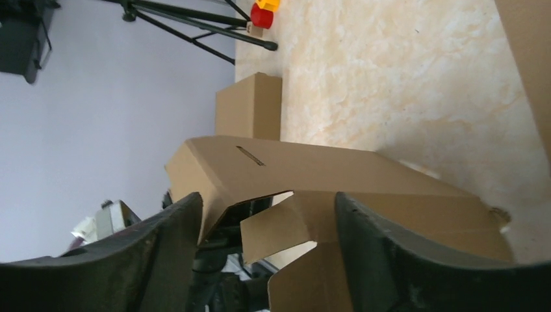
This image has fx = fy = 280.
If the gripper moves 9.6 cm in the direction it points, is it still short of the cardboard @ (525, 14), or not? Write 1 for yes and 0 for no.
1
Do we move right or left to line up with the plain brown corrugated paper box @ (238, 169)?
Left, judging by the image.
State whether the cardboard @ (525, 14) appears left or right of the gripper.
Right, I think.
